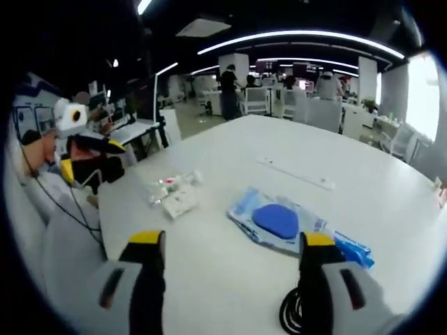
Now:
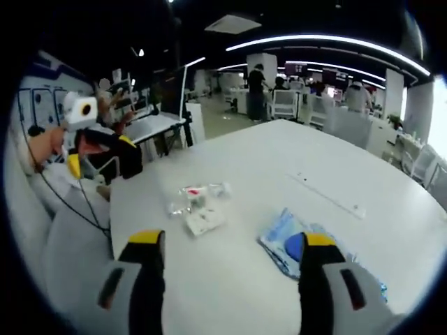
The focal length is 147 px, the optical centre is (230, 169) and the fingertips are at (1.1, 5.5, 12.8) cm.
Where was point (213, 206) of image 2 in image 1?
[185, 189]
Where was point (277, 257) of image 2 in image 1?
[246, 227]
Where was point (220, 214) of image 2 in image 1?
[191, 195]
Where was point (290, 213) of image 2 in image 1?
[256, 189]
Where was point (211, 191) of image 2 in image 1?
[184, 179]
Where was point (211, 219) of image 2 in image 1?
[184, 200]
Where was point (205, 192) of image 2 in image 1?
[179, 180]
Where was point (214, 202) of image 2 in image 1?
[187, 187]
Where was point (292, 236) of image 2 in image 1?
[259, 208]
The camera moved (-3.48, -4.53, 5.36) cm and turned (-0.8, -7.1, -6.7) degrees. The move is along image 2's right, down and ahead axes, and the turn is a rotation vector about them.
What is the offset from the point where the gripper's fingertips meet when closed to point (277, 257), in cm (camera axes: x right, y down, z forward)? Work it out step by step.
Same point in image 1: (246, 227)
Lens distortion: too large to triangulate
Depth by eye ≈ 23.9 cm
Right of the camera ≈ 9.2 cm
Down from the camera ≈ 17.2 cm
From the fingertips = (right, down, depth) − fingertips = (9.2, 17.2, 23.9) − (1.1, 5.5, 12.8) = (8.1, 11.7, 11.1) cm
If I closed now, would that point be between the fingertips? no
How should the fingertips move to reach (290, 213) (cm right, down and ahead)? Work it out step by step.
Same point in image 1: (256, 189)
Lens distortion: too large to triangulate
Depth by eye ≈ 30.5 cm
Right of the camera ≈ 13.8 cm
Down from the camera ≈ 10.2 cm
From the fingertips = (right, down, depth) − fingertips = (13.8, 10.2, 30.5) − (1.1, 5.5, 12.8) = (12.7, 4.7, 17.7) cm
If I closed now, would that point be between the fingertips? no
